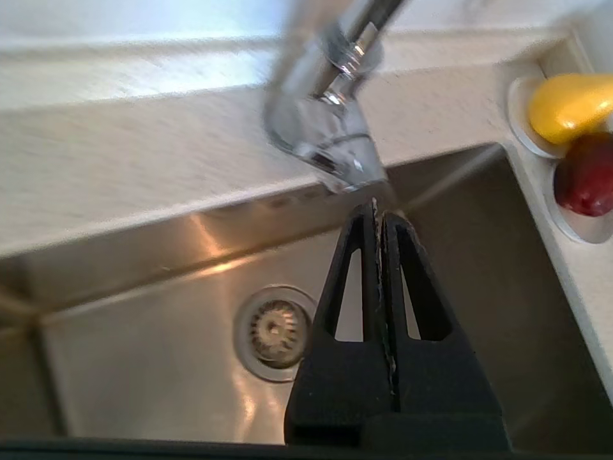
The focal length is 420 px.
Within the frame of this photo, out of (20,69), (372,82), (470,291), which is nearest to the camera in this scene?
(20,69)

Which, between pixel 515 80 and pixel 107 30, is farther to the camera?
pixel 515 80

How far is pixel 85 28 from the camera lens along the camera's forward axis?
0.812ft

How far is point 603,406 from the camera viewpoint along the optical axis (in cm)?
42.3

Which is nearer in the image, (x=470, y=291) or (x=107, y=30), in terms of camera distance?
(x=107, y=30)

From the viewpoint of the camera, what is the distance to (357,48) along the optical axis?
0.822ft

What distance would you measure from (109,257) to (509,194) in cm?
41.4

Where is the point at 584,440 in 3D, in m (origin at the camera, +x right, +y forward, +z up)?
(0.323, 0.451, -0.244)

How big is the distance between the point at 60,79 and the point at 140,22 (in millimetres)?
64

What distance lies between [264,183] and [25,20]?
6.68 inches

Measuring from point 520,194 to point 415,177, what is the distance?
0.119 m

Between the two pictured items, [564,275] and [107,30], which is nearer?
[107,30]

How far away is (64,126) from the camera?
288 mm

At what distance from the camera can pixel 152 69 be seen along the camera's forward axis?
29.3 cm

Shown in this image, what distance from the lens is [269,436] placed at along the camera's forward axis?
47.4 centimetres

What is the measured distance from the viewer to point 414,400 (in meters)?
0.072

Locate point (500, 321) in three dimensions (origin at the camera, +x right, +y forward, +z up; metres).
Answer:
(0.252, 0.518, -0.118)

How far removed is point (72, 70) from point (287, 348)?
0.363 meters

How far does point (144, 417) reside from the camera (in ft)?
1.424

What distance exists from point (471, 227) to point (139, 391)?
17.00 inches

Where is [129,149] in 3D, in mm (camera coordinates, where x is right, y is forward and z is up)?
(-123, 299, 57)

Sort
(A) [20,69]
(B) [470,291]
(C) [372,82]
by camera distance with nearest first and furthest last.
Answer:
(A) [20,69] < (C) [372,82] < (B) [470,291]

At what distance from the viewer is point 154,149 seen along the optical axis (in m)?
0.306
